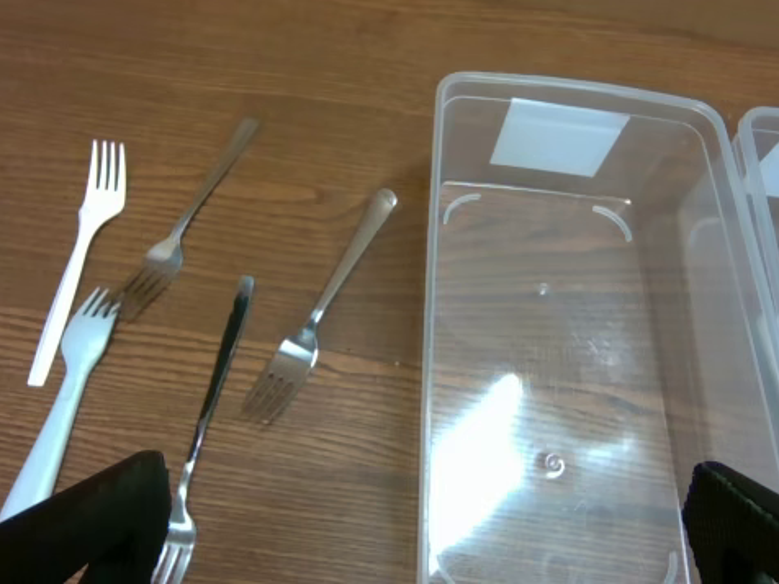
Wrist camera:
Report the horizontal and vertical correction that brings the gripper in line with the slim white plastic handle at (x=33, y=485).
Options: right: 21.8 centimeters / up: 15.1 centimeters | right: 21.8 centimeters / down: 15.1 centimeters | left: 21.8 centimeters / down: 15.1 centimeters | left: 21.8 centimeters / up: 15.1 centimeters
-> left: 21.8 centimeters / down: 15.1 centimeters
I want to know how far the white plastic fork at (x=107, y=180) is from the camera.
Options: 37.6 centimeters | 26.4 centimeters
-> 37.6 centimeters
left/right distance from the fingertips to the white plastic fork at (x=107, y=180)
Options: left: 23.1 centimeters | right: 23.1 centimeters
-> left: 23.1 centimeters
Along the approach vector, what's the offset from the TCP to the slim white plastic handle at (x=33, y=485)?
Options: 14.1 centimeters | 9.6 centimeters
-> 14.1 centimeters
